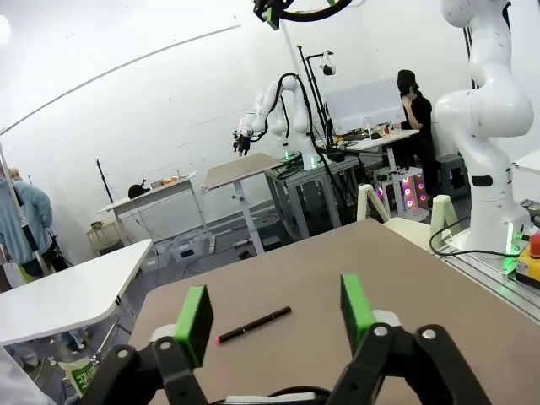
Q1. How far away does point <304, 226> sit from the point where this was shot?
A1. 2.3 m

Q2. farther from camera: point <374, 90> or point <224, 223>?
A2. point <224, 223>

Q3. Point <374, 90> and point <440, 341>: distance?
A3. 2.5 m

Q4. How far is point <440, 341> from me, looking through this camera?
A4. 0.1 m

